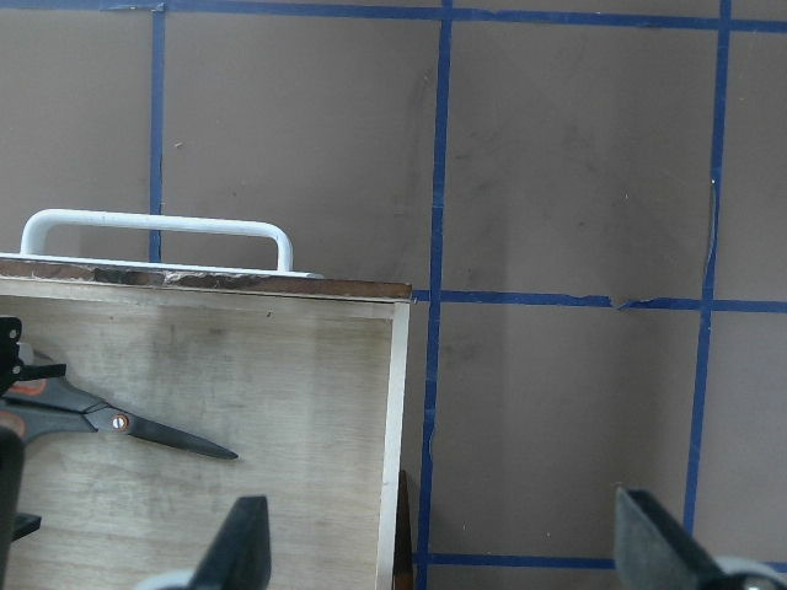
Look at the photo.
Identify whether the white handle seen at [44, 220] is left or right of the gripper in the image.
Left.
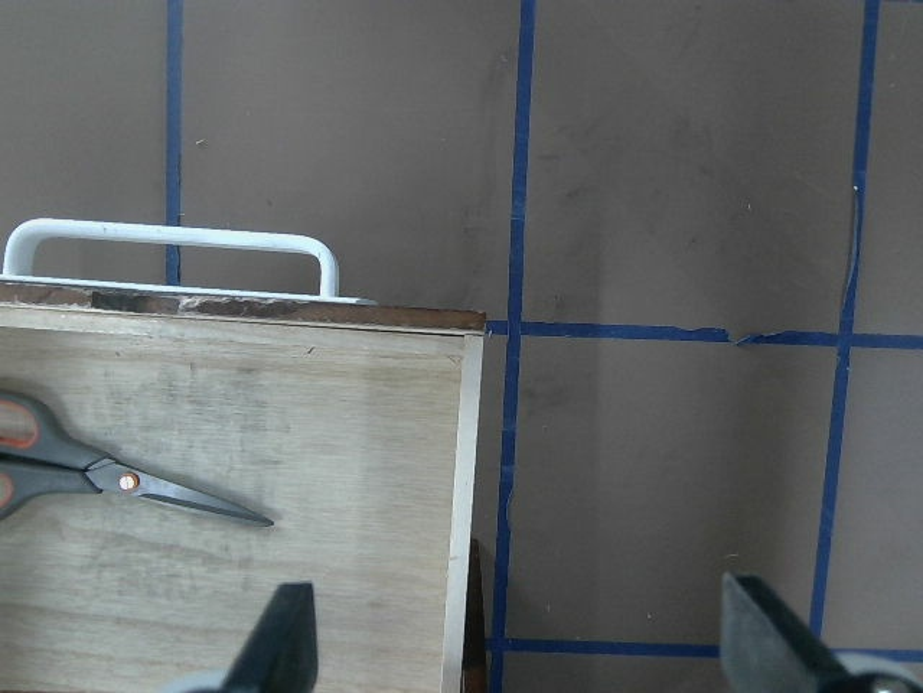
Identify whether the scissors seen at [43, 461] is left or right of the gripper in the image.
Left.
